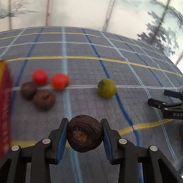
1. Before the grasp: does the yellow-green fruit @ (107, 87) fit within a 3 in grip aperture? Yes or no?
yes
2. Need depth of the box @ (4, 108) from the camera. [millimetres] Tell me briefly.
From the lens, the box @ (4, 108) is about 127 mm away.
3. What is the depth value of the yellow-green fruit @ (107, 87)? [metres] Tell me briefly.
The camera is separated from the yellow-green fruit @ (107, 87) by 0.189 m.
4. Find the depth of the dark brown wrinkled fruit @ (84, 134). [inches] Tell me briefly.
The dark brown wrinkled fruit @ (84, 134) has a depth from the camera of 3.8 in.
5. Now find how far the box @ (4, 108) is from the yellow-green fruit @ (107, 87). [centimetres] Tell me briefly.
The Euclidean distance from the yellow-green fruit @ (107, 87) to the box @ (4, 108) measures 17.7 cm.
